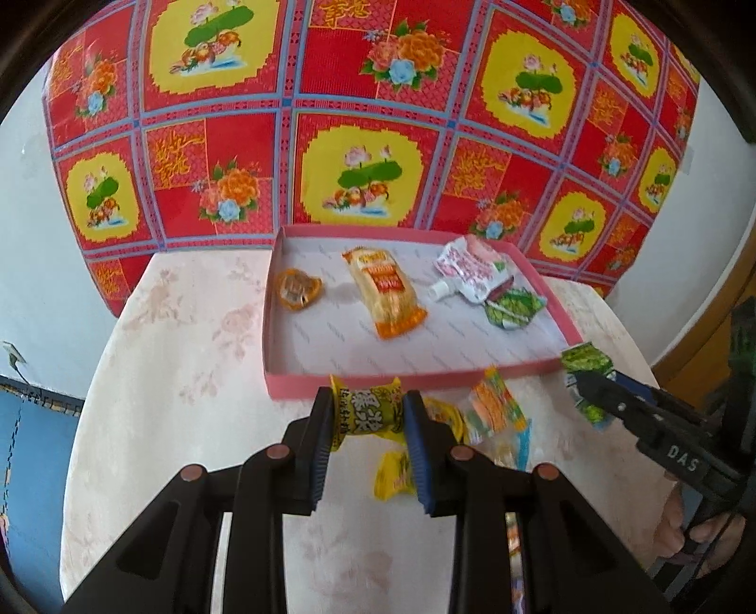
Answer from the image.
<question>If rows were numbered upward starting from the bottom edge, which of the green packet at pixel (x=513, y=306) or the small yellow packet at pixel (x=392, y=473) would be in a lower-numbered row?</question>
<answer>The small yellow packet.</answer>
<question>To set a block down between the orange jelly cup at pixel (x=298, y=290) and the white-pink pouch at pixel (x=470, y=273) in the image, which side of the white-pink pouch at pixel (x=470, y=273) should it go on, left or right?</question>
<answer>Left.</answer>
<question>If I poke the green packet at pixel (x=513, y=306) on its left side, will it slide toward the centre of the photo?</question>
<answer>No.</answer>
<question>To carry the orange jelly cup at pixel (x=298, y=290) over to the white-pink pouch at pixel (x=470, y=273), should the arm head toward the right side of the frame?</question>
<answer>Yes.</answer>
